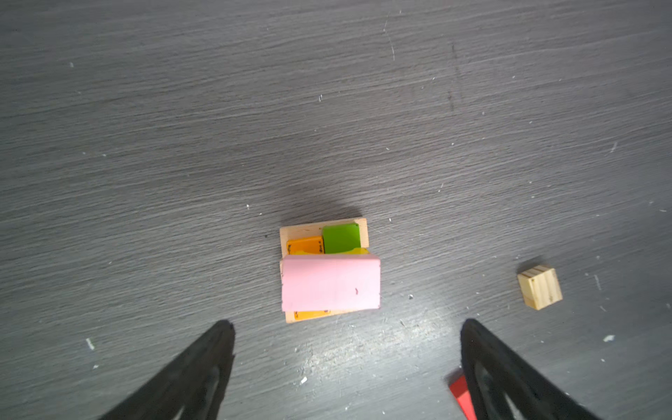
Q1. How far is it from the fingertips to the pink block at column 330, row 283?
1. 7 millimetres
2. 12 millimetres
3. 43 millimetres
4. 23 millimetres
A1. 3. 43 millimetres

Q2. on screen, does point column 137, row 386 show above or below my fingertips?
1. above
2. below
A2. 2. below

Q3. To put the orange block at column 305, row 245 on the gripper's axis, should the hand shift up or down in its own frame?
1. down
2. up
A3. 1. down

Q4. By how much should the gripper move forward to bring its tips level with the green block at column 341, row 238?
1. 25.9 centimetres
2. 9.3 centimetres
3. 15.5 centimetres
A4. 2. 9.3 centimetres

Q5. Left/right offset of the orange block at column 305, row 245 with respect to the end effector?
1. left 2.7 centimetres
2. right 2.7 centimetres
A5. 1. left 2.7 centimetres

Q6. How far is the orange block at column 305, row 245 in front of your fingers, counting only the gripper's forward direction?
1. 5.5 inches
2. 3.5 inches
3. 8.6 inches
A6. 2. 3.5 inches

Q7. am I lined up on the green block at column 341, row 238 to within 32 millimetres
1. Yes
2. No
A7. 1. Yes

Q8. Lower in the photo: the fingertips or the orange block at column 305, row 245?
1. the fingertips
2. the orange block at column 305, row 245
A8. 1. the fingertips

